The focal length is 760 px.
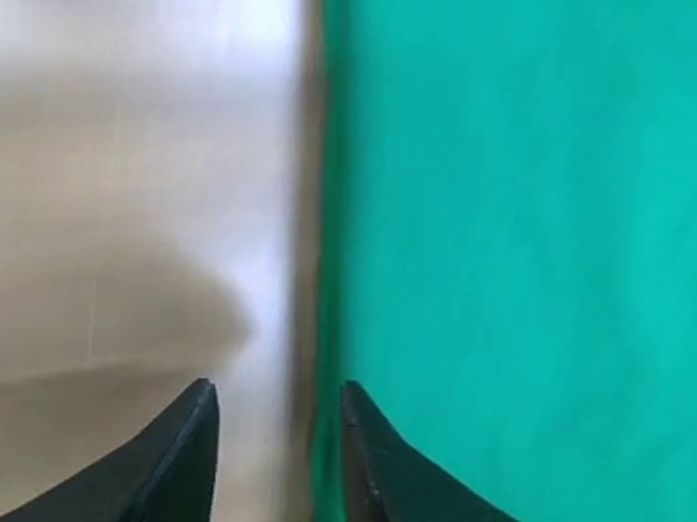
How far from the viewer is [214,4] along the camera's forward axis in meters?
0.157

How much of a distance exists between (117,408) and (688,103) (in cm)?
16.7

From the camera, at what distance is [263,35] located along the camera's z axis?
0.162 m

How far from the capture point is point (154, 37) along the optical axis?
6.00 inches

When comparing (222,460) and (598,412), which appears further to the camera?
(598,412)

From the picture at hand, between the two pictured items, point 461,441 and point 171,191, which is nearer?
point 171,191

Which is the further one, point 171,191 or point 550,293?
point 550,293

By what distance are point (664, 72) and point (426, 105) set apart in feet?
0.240

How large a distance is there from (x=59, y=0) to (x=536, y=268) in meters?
0.126

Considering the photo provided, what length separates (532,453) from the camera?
0.205 metres

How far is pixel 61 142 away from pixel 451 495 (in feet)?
0.342

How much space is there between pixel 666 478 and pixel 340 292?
124 mm

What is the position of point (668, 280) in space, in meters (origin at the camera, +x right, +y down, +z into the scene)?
(0.089, 0.006, 0.216)

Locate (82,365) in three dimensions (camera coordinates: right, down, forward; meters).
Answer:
(-0.057, 0.022, 0.158)

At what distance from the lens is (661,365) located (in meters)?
0.219

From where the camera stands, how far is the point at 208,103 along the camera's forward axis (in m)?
0.160

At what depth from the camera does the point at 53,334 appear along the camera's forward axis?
0.154 meters

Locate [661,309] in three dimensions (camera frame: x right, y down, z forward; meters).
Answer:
(0.087, 0.014, 0.216)

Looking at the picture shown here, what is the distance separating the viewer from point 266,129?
16.6cm

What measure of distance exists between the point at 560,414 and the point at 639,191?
6.3cm

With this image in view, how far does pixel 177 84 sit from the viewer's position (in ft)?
0.512
